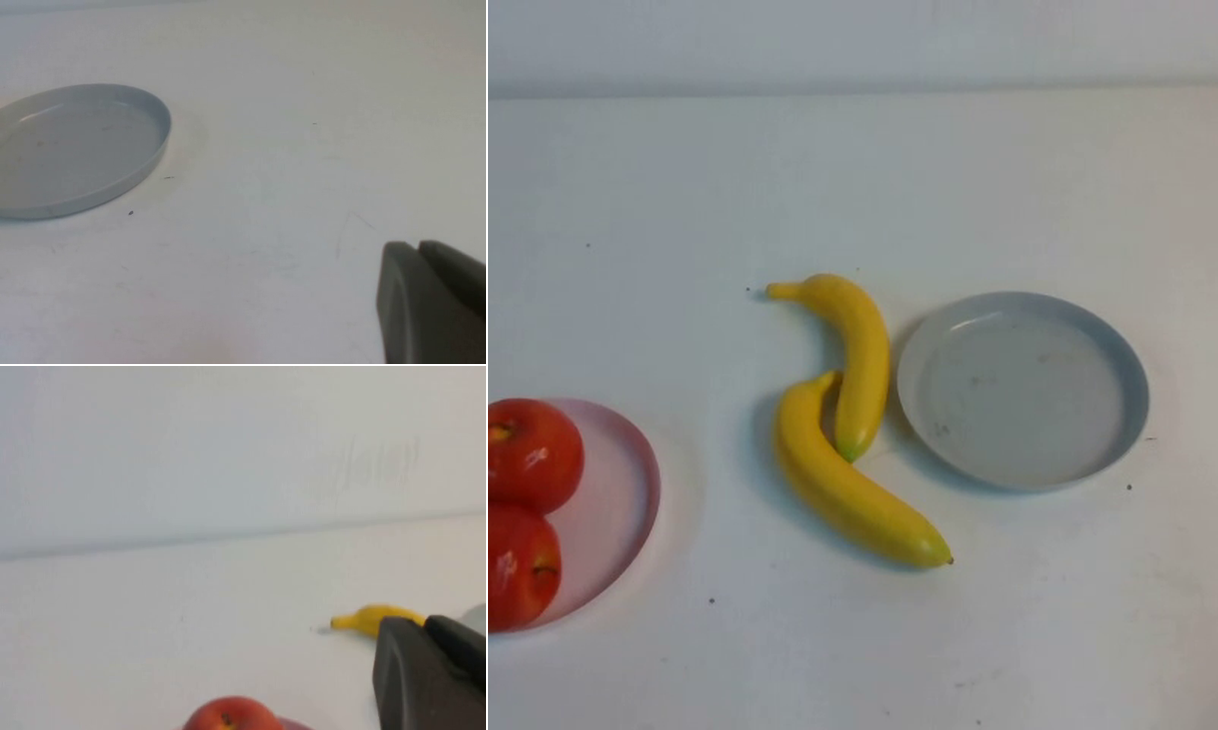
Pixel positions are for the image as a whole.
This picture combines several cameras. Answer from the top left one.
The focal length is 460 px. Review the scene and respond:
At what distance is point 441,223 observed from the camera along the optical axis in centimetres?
31.2

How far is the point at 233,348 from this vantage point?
0.246 m

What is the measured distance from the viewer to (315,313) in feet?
0.856

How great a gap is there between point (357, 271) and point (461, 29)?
42.7 cm

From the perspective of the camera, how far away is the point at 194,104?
449mm

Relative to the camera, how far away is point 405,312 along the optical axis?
0.083m

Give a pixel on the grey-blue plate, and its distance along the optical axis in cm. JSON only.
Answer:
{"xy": [77, 148], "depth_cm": 39.5}

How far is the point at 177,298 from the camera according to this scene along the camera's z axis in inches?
10.72

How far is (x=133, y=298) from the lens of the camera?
0.899ft

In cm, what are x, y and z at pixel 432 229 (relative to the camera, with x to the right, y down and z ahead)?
(13.1, 2.9, 30.8)

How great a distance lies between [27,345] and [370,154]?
0.919 feet

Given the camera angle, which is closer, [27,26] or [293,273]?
[293,273]

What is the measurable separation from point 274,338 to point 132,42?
1.454ft

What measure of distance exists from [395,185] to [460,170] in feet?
0.185

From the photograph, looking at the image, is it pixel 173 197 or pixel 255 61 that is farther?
pixel 255 61

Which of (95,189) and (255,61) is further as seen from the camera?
(255,61)

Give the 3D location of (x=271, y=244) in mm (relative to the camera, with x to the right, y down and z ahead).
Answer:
(23, 38, 303)

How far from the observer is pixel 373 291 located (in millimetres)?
271
